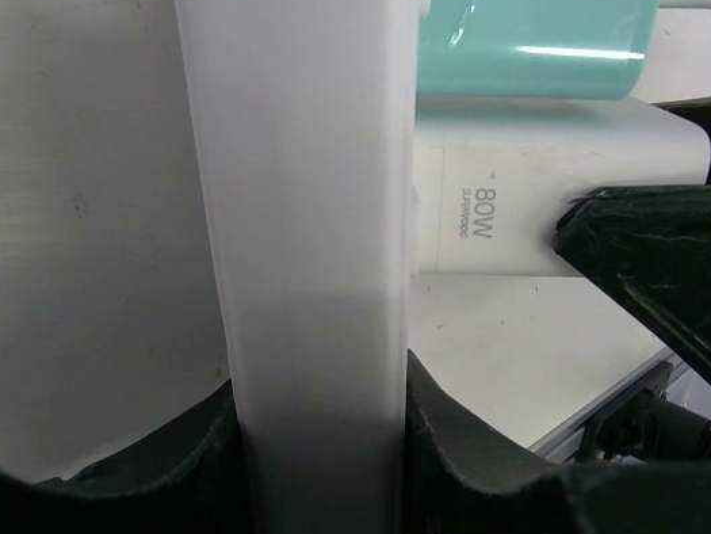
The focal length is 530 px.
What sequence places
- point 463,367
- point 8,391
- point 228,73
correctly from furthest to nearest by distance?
point 463,367 > point 8,391 > point 228,73

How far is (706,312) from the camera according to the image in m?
0.096

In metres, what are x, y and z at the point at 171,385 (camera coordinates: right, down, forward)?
(-0.051, 0.033, 0.146)

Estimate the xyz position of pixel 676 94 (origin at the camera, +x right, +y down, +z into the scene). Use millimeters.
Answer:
(213, -114, 342)

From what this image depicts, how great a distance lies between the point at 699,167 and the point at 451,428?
2.60 inches

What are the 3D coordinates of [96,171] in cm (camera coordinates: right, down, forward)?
(-5.6, -2.1, 11.5)

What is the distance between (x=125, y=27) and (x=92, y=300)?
6.0 cm

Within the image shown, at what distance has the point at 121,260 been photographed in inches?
4.91

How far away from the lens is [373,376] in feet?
0.289

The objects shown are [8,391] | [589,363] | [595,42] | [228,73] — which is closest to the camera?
[228,73]

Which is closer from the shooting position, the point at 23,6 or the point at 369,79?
the point at 369,79

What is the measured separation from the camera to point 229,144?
7.2 cm

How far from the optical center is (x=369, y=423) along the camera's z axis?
92mm

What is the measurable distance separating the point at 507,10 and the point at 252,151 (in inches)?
2.06

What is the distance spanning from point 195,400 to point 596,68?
0.131 metres

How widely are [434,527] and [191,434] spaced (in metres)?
0.041

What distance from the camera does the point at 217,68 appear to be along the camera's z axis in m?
0.068

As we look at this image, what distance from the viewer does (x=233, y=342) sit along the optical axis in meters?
0.085

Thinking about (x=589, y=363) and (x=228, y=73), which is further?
(x=589, y=363)

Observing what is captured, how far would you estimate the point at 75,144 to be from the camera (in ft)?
0.361

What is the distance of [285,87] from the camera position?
6.9 centimetres

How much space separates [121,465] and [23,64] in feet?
0.253
